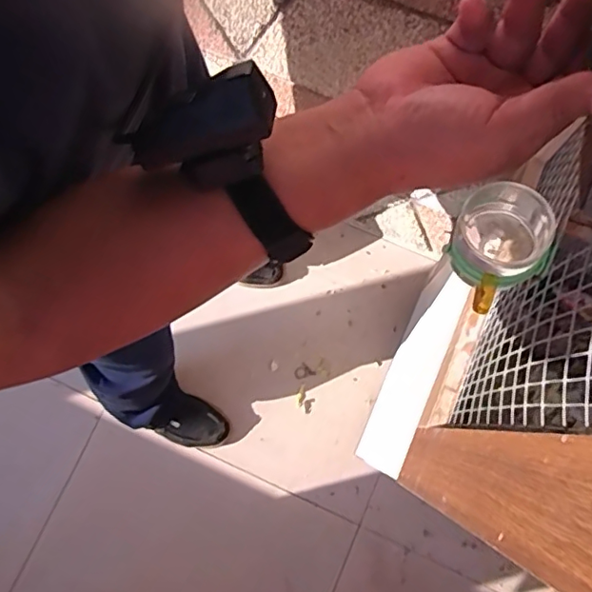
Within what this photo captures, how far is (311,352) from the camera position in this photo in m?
1.172

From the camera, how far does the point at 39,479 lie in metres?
1.538

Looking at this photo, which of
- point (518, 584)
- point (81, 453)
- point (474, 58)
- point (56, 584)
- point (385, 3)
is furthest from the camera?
point (81, 453)

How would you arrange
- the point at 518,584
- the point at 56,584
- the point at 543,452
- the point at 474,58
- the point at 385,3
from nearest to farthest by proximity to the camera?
the point at 543,452 → the point at 474,58 → the point at 385,3 → the point at 518,584 → the point at 56,584

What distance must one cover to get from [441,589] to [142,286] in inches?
42.49

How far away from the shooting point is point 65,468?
5.216 ft

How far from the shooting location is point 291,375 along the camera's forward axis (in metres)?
1.154

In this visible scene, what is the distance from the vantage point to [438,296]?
1.068 metres

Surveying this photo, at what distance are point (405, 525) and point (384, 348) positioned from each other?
1.168 ft

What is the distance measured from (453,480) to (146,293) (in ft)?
0.815

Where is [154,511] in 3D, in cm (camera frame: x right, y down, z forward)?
(-40.4, 61.7, 157.1)

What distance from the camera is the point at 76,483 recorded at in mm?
1562

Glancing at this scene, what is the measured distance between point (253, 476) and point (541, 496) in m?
0.941

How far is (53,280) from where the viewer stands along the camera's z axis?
27.3 centimetres

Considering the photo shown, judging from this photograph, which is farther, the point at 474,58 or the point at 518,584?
the point at 518,584

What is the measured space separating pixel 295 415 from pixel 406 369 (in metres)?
0.258

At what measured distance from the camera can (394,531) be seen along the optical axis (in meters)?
1.091

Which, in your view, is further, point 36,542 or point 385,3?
point 36,542

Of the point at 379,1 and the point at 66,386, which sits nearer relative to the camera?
the point at 379,1

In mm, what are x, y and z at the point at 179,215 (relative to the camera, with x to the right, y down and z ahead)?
(-60, -41, 281)

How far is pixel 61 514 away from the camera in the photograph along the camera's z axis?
146.0 cm

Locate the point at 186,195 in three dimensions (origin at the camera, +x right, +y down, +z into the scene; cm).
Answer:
(-5.6, -5.1, 28.1)

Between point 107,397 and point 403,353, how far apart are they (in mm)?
548
